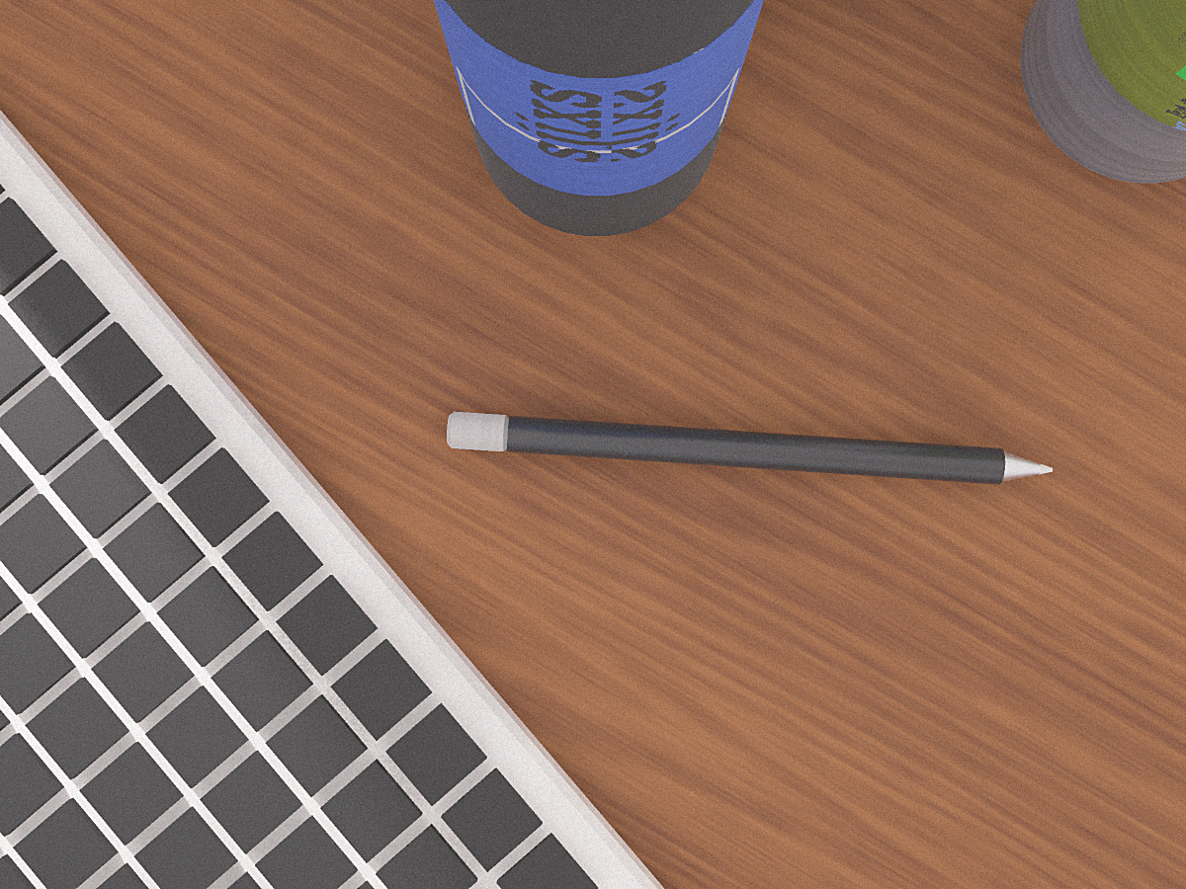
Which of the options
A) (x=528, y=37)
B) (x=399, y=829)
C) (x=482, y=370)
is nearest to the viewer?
(x=528, y=37)

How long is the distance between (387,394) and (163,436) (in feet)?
0.171

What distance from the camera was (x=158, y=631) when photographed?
313mm

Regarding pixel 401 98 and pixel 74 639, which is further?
pixel 401 98

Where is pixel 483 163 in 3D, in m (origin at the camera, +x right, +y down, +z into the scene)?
(-0.026, -0.067, 0.332)

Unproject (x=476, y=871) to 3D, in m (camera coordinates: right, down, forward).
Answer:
(-0.026, 0.096, 0.310)

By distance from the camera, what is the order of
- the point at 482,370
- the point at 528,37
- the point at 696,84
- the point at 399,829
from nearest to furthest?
the point at 528,37, the point at 696,84, the point at 399,829, the point at 482,370

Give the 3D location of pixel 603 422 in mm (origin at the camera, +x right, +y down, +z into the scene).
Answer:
(2, -5, 325)

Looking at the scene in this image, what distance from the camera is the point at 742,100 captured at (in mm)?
336

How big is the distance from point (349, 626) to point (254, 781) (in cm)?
4.0

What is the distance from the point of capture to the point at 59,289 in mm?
315

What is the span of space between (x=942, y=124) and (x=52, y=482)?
0.737 ft

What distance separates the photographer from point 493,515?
32.9cm

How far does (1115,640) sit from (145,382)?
0.764 ft

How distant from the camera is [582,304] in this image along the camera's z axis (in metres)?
0.333

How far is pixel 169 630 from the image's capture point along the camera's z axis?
313 millimetres

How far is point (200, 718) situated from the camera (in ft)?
1.014

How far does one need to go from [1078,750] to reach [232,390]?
21.4cm

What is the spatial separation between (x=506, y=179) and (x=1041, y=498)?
14.6cm

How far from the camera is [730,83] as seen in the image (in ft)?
0.862

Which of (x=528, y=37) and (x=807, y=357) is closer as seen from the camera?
(x=528, y=37)

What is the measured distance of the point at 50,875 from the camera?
0.307 meters

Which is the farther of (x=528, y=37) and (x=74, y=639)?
(x=74, y=639)
